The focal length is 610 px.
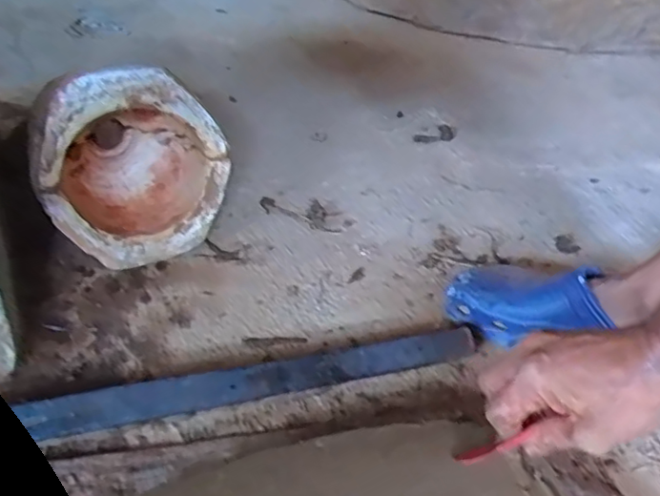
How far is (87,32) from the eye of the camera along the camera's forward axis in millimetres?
1412

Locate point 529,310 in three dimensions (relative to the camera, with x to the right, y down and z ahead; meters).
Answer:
(0.200, 0.062, 0.607)

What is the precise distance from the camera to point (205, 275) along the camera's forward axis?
0.692m

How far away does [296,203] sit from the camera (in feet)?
2.725

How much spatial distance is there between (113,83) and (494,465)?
486mm

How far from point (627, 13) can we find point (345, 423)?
140.8 cm

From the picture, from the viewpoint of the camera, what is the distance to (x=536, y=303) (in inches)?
23.84

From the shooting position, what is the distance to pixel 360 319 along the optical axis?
65.4 cm

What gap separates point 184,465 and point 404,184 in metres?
0.546

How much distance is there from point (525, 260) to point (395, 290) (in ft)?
0.630

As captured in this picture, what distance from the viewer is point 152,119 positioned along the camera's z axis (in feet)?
2.552

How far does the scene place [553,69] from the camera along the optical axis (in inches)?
57.08

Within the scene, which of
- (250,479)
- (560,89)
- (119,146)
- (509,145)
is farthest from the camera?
(560,89)

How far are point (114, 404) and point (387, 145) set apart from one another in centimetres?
64.9

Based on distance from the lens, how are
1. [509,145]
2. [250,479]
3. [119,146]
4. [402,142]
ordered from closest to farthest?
[250,479] → [119,146] → [402,142] → [509,145]

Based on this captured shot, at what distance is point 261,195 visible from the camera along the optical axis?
84.4 centimetres

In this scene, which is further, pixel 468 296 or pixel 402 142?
pixel 402 142

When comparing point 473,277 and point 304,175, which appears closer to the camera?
point 473,277

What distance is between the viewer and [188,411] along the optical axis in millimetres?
524

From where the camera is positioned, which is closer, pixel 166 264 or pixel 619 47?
pixel 166 264

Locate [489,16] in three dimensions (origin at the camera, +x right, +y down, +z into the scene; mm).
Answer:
(416, -602, 1580)

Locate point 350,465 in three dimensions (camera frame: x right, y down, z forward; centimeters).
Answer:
(1.5, 16.0, 44.7)

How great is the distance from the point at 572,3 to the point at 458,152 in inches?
29.41
